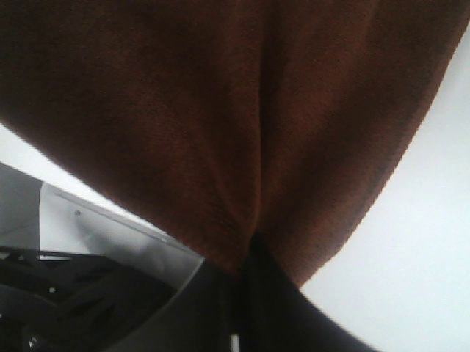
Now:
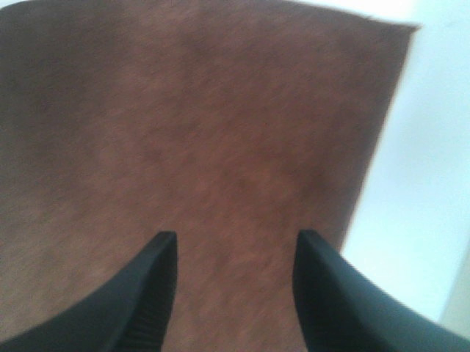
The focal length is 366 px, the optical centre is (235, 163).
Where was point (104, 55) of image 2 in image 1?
out of view
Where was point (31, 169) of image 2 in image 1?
out of view
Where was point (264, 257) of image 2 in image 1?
out of view
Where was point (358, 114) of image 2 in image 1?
out of view
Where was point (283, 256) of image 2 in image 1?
out of view
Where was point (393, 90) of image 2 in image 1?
out of view
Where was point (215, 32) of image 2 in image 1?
out of view
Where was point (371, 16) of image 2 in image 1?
out of view
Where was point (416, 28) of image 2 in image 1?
out of view
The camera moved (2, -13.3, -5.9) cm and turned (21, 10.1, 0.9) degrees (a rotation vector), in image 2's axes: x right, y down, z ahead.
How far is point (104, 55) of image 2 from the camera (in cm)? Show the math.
Same point in image 1: out of view, so can't triangulate
Depth by eye ≈ 29.5 cm
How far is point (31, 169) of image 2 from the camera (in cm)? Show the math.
Same point in image 1: out of view, so can't triangulate
Depth by eye ≈ 30.5 cm
